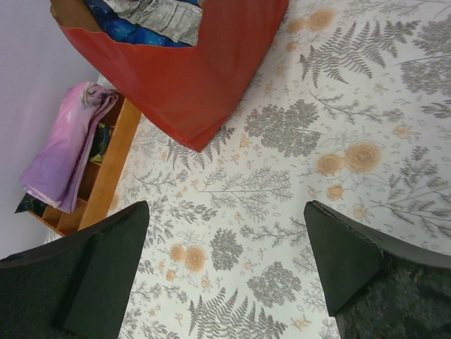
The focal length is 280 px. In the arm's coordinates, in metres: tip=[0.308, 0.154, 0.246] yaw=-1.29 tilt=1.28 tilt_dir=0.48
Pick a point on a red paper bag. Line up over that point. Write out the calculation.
Red paper bag: pixel (187, 88)
Spot straight below the gripper: (333, 242)
Gap right in the image ≈ -0.123 m
Gap up in the image ≈ 0.184 m
Image right, in the arm's axes = (cos(yaw), sin(yaw)) = (cos(-1.29), sin(-1.29)) = (0.277, -0.961)
Image up, in the arm's axes = (-sin(yaw), cos(yaw)) = (0.961, 0.277)
Move = gap right × image right + gap up × image up = -0.123 × (0.277, -0.961) + 0.184 × (0.961, 0.277) = (0.143, 0.169) m
Target = tip + move = (0.308, 0.154) + (0.143, 0.169) = (0.451, 0.323) m
Distance to move = √(0.143² + 0.169²) = 0.221 m
Lined up before moving (within 0.02 m)? 0.221 ≥ 0.02, so no
